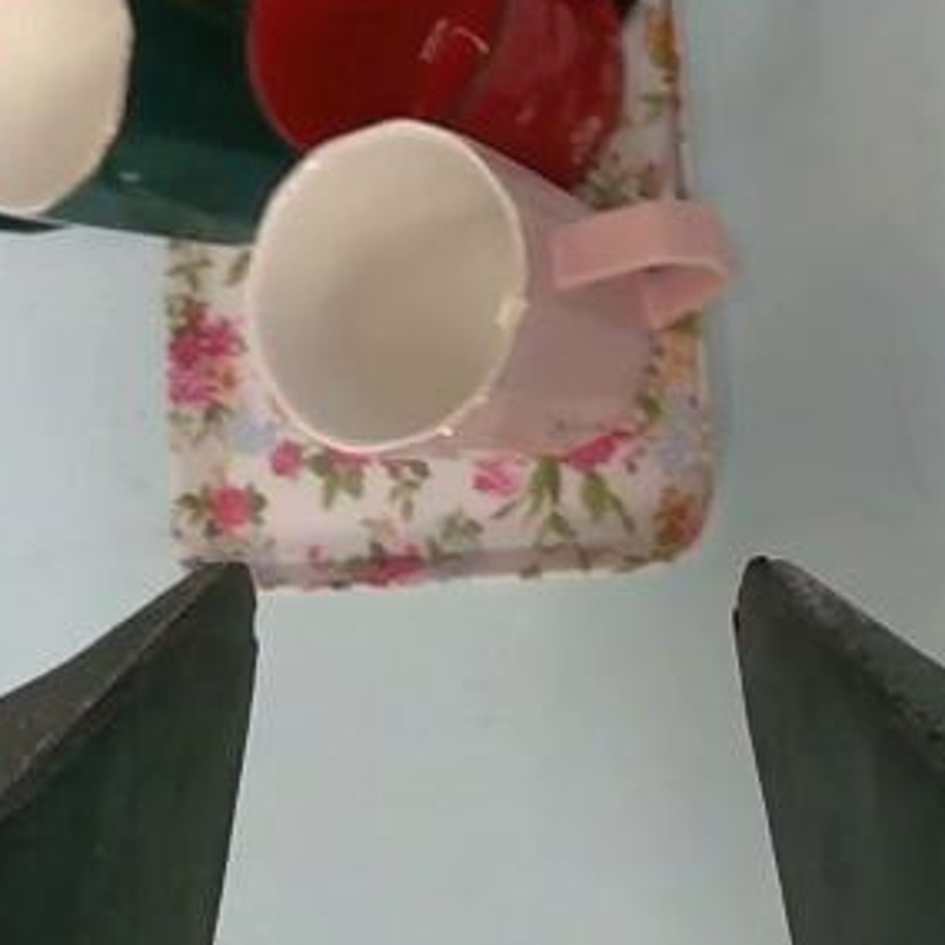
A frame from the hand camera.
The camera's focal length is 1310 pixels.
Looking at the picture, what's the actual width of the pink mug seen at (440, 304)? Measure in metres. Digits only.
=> 0.071
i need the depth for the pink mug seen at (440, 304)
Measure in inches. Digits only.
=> 14.6
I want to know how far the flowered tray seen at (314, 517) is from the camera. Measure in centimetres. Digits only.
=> 46.8
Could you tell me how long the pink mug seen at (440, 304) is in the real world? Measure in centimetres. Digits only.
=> 11.1
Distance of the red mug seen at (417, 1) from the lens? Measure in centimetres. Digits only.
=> 41.9
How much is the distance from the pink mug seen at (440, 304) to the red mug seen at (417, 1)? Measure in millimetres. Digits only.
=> 115
